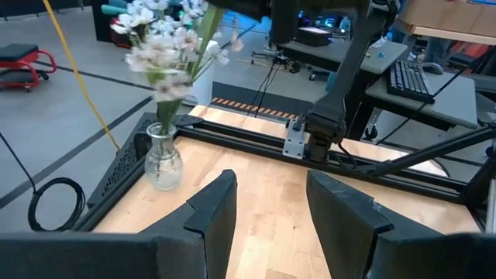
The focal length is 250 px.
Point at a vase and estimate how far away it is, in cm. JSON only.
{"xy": [163, 160], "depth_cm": 45.8}
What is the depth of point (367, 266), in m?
0.062
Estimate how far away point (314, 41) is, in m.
1.063
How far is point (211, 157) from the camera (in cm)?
62.5
